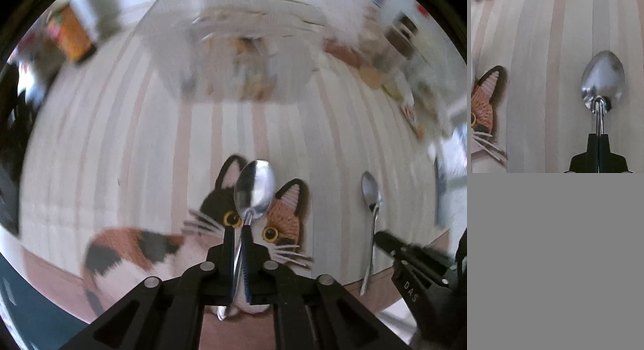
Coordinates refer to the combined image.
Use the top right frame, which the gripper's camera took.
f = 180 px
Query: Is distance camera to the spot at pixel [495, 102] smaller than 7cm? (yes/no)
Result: No
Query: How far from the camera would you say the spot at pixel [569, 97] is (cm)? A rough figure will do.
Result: Approx. 15cm
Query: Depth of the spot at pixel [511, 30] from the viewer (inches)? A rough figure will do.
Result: Approx. 7in
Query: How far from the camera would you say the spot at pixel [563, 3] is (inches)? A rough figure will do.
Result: Approx. 6in
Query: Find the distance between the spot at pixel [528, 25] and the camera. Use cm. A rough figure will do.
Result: Approx. 17cm
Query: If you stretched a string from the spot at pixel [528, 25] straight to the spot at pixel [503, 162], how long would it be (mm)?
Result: Approx. 126mm
